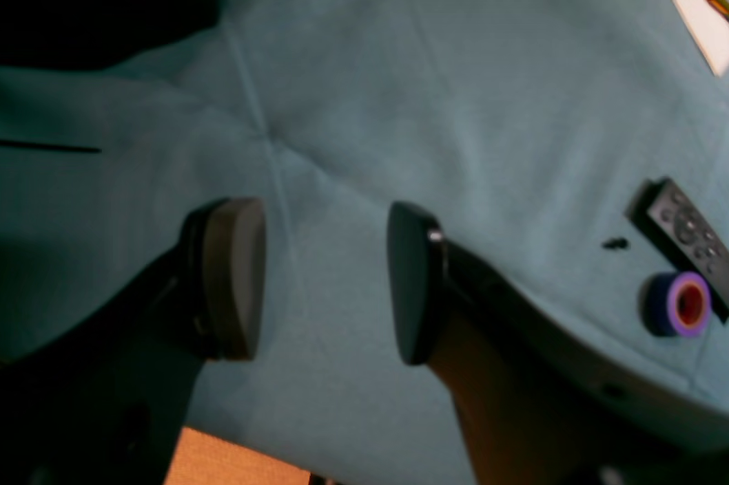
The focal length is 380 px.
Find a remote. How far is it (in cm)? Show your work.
Pixel: (667, 217)
Edge pixels: (678, 268), (716, 234)
Apparent span = sqrt((716 - 678)**2 + (268 - 234)**2) = 51 px
Physical span ~ 3.9 cm
Distance from the camera = focal length * physical span / apparent span = 380 * 3.9 / 51 = 29.1 cm
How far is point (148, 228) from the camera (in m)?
0.203
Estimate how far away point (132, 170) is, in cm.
20.1
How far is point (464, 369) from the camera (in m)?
0.077
